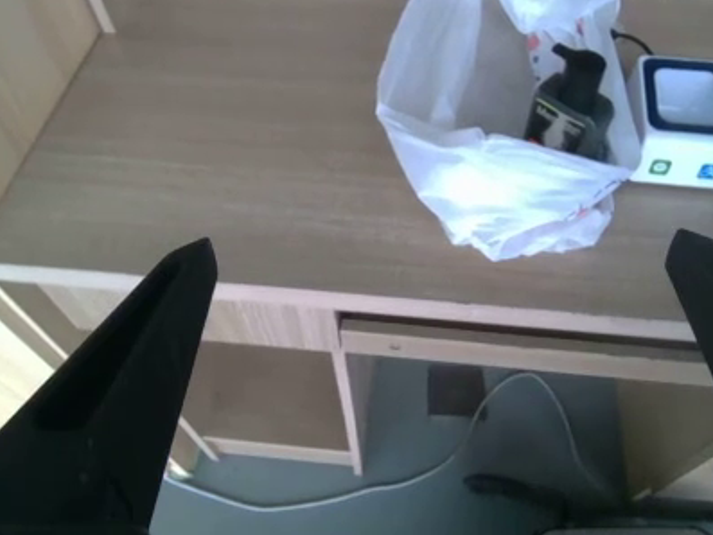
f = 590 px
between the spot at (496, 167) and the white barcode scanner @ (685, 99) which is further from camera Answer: white barcode scanner @ (685, 99)
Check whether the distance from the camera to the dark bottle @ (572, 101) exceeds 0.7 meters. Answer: no
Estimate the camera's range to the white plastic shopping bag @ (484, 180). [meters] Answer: 0.439
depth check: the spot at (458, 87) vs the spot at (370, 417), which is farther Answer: spot at (370, 417)
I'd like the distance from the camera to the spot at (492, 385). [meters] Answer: 1.151
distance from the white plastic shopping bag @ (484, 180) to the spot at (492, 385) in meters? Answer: 0.788
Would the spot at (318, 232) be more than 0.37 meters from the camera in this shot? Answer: yes
